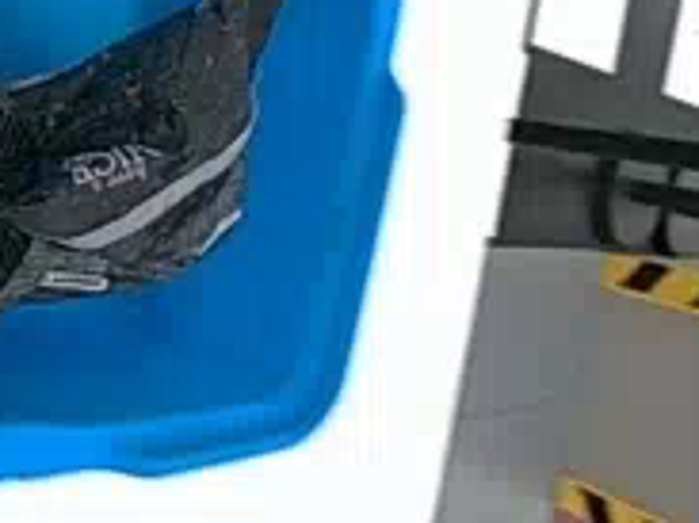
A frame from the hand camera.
camera depth of the point at <628, 9>:
6.9 feet
distant one of the point at <586, 307>, the point at <185, 521>:
The point at <586, 307>
the point at <509, 372> depth estimate:
6.8 feet
distance from the point at <509, 372> to the point at <368, 425>:
5.6 feet
